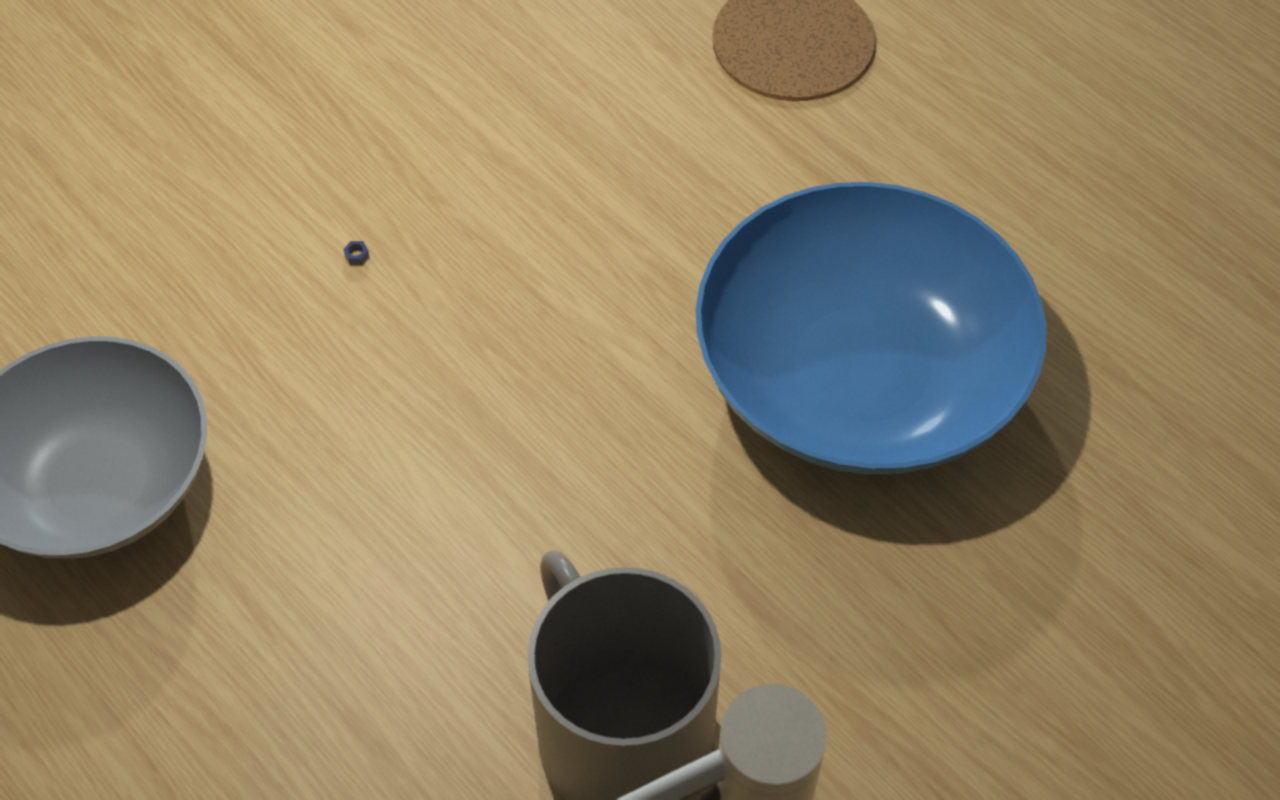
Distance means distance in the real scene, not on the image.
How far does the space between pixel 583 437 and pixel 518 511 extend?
0.189 feet

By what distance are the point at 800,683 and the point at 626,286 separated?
26.5 cm

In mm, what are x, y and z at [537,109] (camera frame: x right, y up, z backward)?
(-64, 181, -1115)

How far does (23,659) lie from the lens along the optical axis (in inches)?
35.99

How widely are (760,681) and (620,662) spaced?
0.235ft

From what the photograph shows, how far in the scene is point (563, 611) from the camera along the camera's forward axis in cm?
83.4

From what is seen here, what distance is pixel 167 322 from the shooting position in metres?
1.027

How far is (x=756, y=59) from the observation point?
113.2cm

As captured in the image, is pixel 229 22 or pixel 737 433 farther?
pixel 229 22

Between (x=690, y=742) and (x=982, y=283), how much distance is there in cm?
34.4

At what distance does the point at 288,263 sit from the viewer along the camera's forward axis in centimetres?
105.0

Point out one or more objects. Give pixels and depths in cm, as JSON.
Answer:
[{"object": "coaster", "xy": [793, 46], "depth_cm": 113.8}, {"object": "nut", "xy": [356, 247], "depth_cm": 105.2}]

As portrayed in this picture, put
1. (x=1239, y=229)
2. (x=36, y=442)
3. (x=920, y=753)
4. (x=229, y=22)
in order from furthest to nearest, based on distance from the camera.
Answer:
(x=229, y=22)
(x=1239, y=229)
(x=36, y=442)
(x=920, y=753)

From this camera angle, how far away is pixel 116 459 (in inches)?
38.32

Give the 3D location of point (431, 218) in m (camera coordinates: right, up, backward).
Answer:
(-0.125, 0.108, -1.068)

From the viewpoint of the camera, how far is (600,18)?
1.157 meters

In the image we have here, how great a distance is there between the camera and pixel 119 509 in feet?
3.139

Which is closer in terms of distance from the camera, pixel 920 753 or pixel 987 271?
pixel 920 753
